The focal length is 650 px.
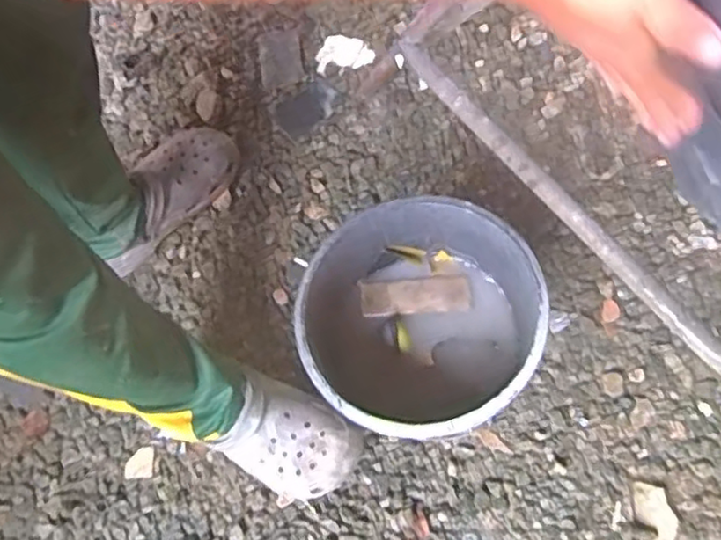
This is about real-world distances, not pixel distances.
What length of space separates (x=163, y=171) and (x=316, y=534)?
54.0cm

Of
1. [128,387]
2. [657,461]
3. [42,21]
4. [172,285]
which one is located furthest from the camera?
[172,285]

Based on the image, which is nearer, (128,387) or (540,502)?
(128,387)

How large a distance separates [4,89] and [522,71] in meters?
0.733

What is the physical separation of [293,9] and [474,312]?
63.7cm

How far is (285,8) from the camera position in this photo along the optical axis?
1104 millimetres

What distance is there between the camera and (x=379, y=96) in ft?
3.407

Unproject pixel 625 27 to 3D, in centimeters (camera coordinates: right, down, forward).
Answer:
(14.1, -12.9, 33.7)

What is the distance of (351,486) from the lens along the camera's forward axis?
0.844 m

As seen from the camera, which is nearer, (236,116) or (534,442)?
(534,442)

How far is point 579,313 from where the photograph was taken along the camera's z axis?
0.889 metres

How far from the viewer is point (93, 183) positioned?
0.788 metres

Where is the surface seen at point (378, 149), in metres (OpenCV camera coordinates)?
(0.029, -0.189, 1.010)

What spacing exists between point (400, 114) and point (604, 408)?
53.5 centimetres

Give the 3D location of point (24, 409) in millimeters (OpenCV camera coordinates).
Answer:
(-467, 194, 932)

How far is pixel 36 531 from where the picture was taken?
0.867m

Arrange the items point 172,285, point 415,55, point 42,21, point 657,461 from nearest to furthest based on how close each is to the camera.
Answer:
point 42,21, point 415,55, point 657,461, point 172,285

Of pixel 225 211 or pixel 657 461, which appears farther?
pixel 225 211

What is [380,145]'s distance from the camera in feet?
3.321

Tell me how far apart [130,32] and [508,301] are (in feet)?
2.612

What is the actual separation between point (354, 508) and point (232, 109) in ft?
2.099

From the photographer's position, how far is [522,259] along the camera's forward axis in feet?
2.304

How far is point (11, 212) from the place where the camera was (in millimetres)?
490
